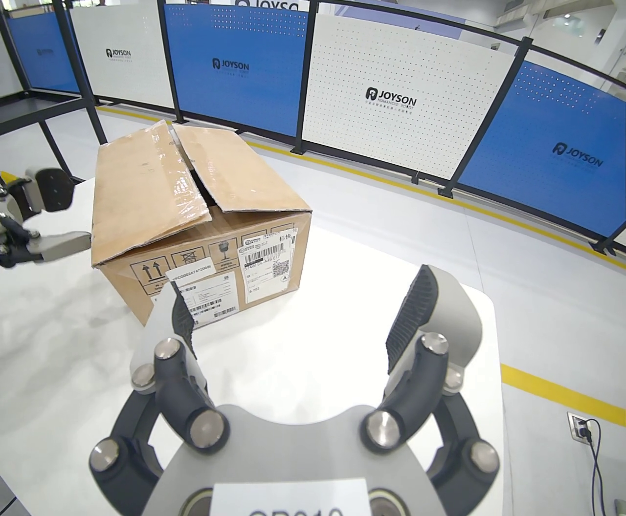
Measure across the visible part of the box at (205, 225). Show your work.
Real span: about 24.8 cm
Edge pixels: (93, 218), (308, 232)
Apparent span = sqrt((308 - 93)^2 + (232 - 218)^2) = 215 px
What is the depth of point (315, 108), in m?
2.121
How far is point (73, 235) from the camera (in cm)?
24.0
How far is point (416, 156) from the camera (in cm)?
209.0
